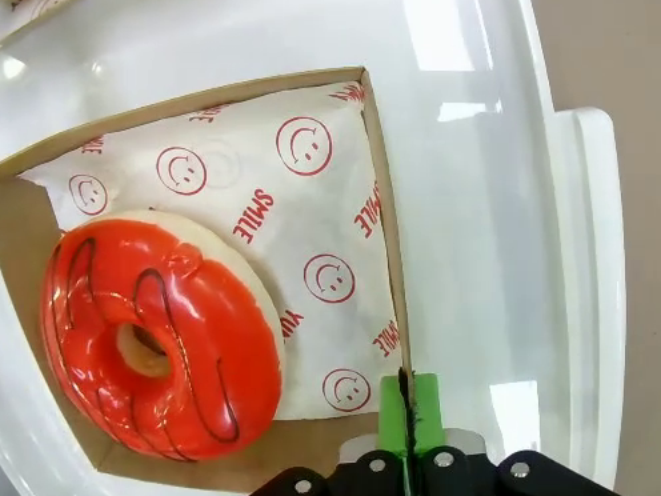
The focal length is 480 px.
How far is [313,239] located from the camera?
154mm

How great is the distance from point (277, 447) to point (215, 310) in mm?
66

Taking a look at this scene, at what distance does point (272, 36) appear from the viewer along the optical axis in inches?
5.41

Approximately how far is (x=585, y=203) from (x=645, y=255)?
0.05 metres

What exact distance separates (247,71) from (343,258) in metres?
0.07

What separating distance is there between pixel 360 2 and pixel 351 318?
0.331 feet

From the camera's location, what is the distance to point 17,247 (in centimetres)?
16.4

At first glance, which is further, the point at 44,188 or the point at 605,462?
the point at 44,188

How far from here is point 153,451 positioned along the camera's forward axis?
159 mm

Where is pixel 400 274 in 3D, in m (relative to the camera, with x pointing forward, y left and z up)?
(0.145, -0.021, -0.008)

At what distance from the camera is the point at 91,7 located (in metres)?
0.14

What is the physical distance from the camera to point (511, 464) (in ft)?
0.31

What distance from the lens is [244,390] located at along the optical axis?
0.480ft

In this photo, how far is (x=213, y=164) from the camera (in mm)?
151

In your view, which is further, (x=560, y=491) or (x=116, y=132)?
(x=116, y=132)

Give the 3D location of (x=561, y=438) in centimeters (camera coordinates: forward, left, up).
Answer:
(15.8, -8.7, -7.2)

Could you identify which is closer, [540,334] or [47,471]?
[540,334]
